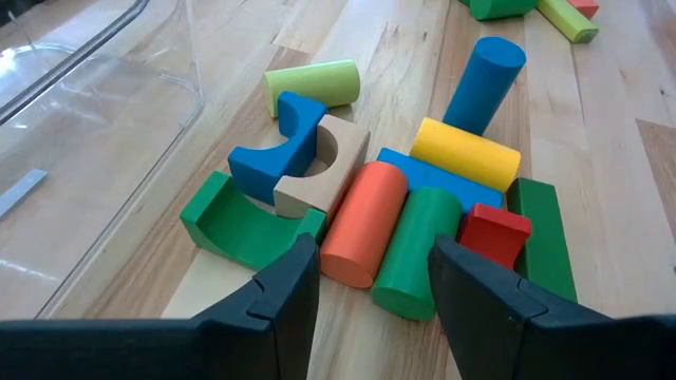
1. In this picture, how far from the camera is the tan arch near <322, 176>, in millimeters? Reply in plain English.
The tan arch near <322, 176> is at a depth of 169 mm.
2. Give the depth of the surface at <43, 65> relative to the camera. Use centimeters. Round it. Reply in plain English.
The distance from the camera to the surface at <43, 65> is 22 cm.
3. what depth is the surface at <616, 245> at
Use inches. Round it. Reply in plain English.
The estimated depth of the surface at <616, 245> from the camera is 8 in.
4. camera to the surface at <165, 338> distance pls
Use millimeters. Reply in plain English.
The estimated depth of the surface at <165, 338> from the camera is 35 mm.
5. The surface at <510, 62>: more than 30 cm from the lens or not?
Nope.
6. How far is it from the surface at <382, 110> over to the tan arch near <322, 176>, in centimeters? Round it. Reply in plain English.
The segment joining the surface at <382, 110> and the tan arch near <322, 176> has a length of 9 cm.
